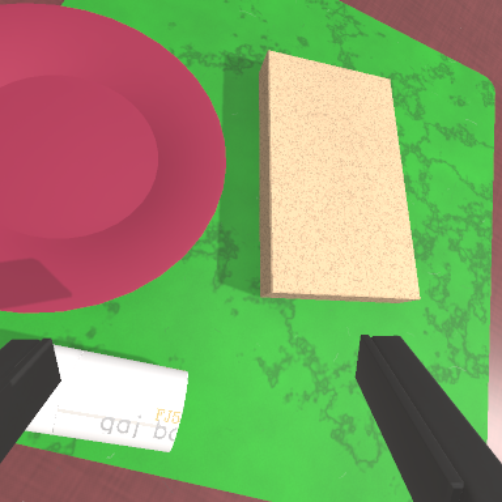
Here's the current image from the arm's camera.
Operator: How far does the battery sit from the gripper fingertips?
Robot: 6.1 cm
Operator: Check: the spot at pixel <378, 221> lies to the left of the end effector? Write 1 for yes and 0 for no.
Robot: 0
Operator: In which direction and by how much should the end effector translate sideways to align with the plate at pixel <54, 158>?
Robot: Left 9.0 cm
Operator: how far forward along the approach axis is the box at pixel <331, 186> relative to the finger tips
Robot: 12.0 cm
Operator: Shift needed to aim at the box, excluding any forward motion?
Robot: Right 6.3 cm; up 3.0 cm
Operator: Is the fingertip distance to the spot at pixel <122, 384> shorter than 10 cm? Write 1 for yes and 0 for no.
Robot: 1
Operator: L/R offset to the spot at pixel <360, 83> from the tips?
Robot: Right 9.1 cm
